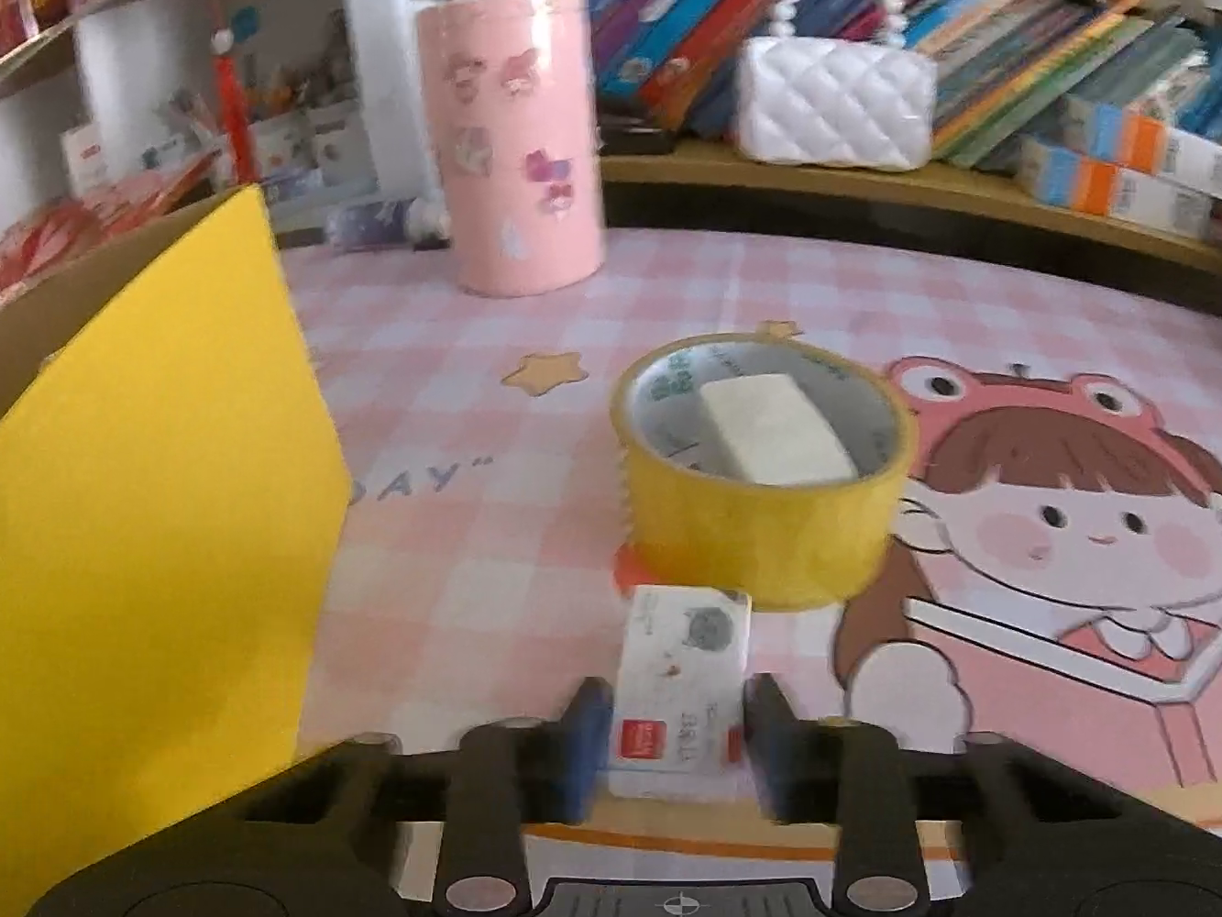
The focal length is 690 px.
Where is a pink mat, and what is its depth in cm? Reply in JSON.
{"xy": [1004, 327], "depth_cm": 32.3}
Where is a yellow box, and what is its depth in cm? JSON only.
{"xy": [133, 483], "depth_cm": 10.1}
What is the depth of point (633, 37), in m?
0.40
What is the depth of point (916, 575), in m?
0.20
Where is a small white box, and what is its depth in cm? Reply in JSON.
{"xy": [680, 690], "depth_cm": 15.0}
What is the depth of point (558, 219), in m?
0.32
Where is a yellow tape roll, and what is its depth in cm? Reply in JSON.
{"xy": [761, 492], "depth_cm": 17.0}
